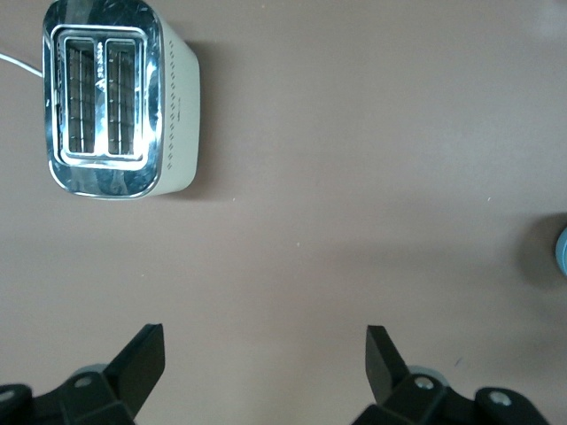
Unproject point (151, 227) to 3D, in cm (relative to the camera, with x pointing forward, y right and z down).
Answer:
(63.0, -24.8, 2.0)

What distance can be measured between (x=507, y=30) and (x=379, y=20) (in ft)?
0.68

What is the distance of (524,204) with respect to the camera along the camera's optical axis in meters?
0.59

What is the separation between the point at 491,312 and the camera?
622 millimetres

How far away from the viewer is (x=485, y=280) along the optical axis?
0.61 metres

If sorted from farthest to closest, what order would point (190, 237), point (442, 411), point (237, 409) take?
1. point (237, 409)
2. point (190, 237)
3. point (442, 411)

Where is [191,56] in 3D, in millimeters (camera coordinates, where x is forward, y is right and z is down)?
(530, -147, -249)

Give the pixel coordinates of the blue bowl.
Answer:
[562, 253]

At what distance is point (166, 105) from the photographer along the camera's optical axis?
1.434ft

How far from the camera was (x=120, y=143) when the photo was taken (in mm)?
458

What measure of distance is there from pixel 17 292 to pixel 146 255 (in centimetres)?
27.2

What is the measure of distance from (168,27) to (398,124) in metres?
0.38

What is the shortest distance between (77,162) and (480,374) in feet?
2.49

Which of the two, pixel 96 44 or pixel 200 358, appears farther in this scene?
pixel 200 358

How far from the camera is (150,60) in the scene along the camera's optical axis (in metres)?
0.42

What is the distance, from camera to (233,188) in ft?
2.01

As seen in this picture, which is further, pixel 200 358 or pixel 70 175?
pixel 200 358

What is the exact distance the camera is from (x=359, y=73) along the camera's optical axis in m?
0.58
